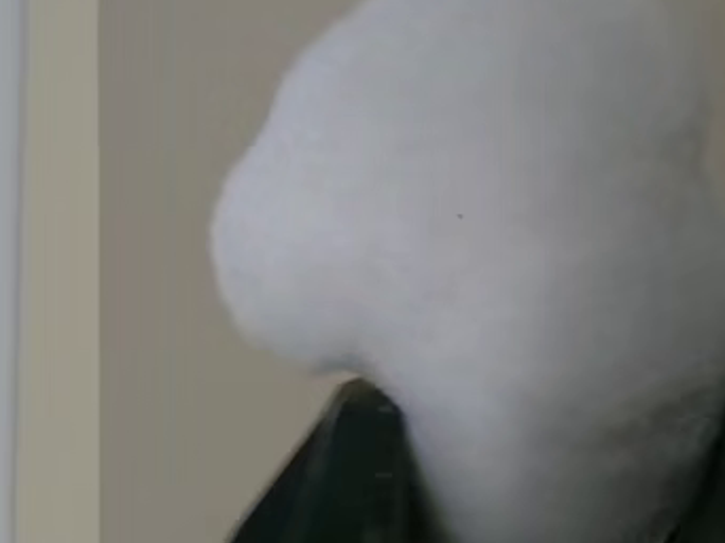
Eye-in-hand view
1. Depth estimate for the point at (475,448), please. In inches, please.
2.9 inches
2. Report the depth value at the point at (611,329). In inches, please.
2.8 inches
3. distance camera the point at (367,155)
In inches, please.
3.1 inches
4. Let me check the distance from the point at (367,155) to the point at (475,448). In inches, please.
1.1 inches
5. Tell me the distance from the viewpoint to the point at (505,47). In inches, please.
3.1 inches
